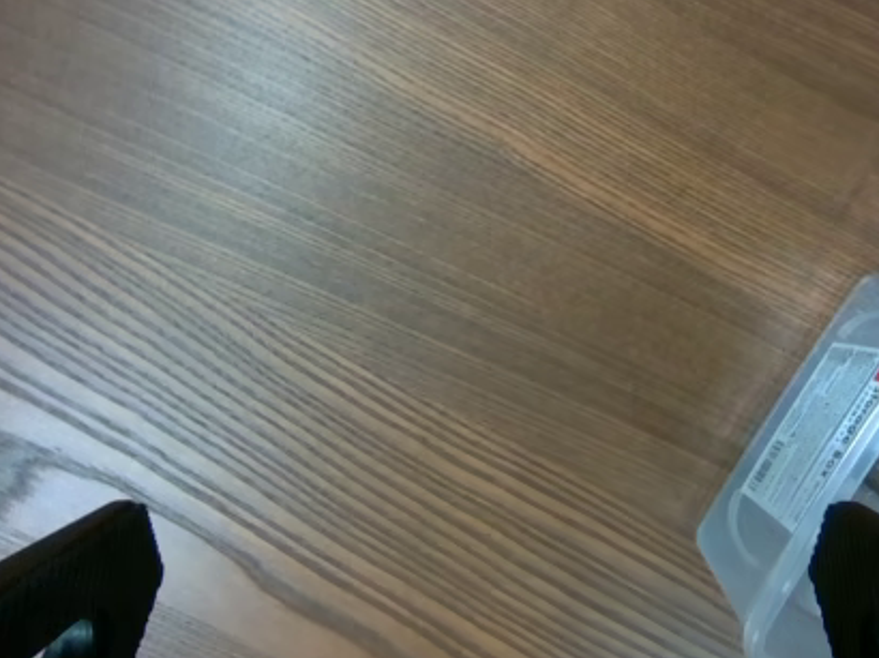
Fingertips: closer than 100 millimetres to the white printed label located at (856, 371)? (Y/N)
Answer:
N
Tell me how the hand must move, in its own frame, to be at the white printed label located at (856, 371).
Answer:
right: 150 millimetres, then down: 83 millimetres, then forward: 170 millimetres
